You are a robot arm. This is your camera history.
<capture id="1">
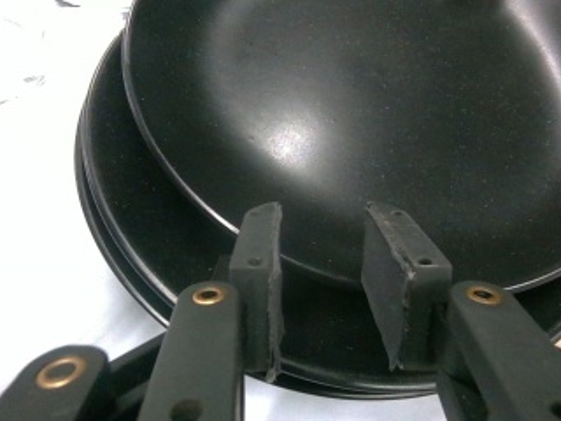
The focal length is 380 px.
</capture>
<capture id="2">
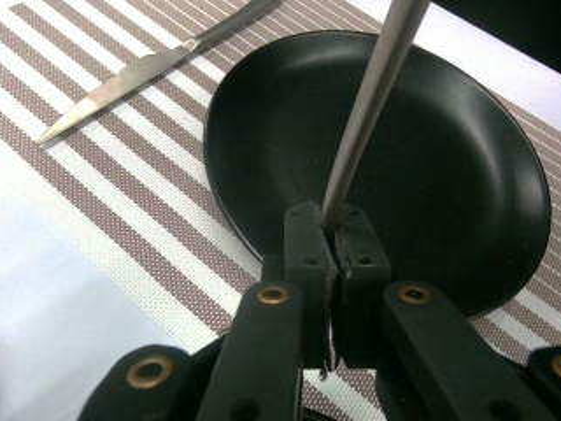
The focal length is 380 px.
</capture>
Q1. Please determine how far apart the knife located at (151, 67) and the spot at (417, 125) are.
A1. The spot at (417, 125) lies at a distance from the knife located at (151, 67) of about 0.188 m.

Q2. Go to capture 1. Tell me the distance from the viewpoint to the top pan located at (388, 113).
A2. Seen from the camera, the top pan located at (388, 113) lies at a depth of 0.175 m.

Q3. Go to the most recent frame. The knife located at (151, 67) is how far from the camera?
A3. The knife located at (151, 67) lies at roughly 0.260 m from the camera.

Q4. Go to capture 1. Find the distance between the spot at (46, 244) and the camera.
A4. The spot at (46, 244) has a depth from the camera of 0.148 m.

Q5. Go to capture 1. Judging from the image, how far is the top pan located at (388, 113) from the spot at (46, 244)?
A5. From the top pan located at (388, 113) to the spot at (46, 244) it is 0.155 m.

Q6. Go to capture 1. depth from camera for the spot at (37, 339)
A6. In camera coordinates, the spot at (37, 339) has a depth of 0.132 m.

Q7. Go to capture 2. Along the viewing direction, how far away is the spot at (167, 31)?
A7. The spot at (167, 31) appears at a camera distance of 0.283 m.

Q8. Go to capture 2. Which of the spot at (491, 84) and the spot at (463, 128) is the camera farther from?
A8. Between the spot at (463, 128) and the spot at (491, 84), the one that lies farther from the camera is the spot at (491, 84).

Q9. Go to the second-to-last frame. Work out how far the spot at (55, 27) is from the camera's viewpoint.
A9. The range from the camera to the spot at (55, 27) is 0.207 m.

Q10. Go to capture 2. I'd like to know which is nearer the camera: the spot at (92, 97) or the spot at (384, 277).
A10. Of the spot at (92, 97) and the spot at (384, 277), the camera is closer to the spot at (384, 277).

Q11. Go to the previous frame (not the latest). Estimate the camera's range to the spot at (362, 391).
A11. The spot at (362, 391) appears at a camera distance of 0.092 m.

